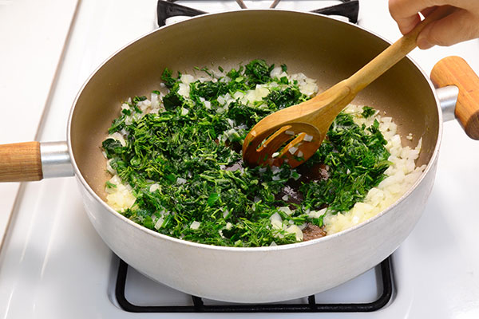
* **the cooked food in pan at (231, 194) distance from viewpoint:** 65 cm
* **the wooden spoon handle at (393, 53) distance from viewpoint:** 58 cm
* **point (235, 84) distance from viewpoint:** 75 cm
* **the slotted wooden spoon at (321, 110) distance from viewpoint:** 63 cm
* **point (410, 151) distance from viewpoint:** 68 cm
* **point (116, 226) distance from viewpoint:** 55 cm
